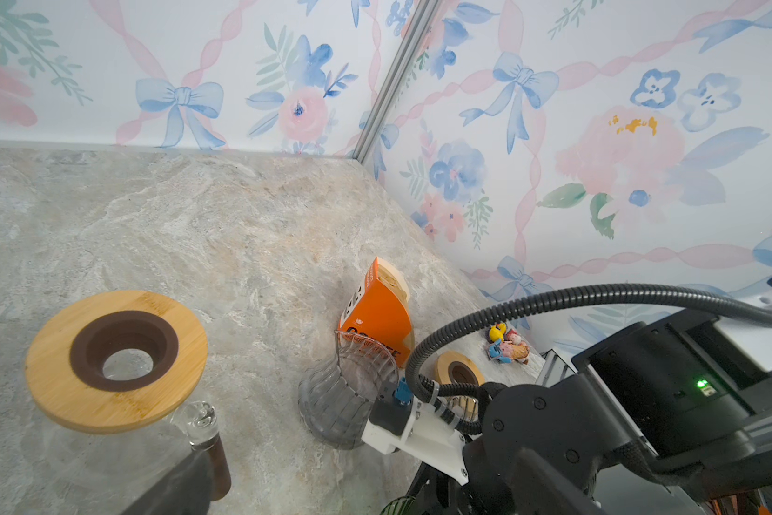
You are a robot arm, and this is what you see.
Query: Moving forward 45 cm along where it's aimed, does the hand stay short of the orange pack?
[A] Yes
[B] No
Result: B
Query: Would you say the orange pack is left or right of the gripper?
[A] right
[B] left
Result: A
